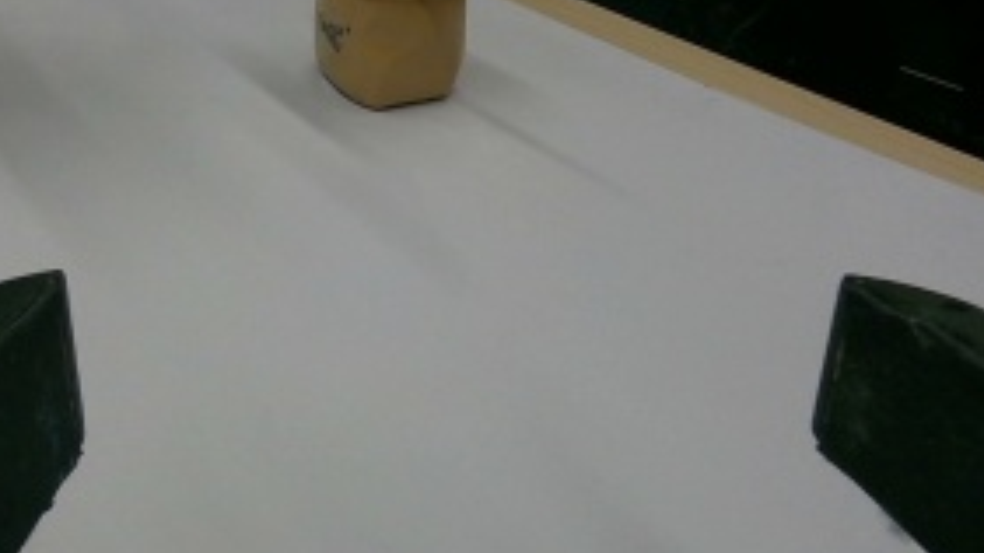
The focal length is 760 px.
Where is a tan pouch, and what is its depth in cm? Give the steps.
Pixel: (390, 1)
Opposite edges: (316, 5), (463, 16)
Apparent span = √((463 − 316)² + (16 − 5)²) = 147 px
Real span ≈ 7.3 cm
Distance = focal length × real span / apparent span = 760 × 7.3 / 147 = 37.7 cm
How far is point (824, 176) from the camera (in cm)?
34.9
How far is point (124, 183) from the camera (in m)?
0.319
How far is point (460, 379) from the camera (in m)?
0.237
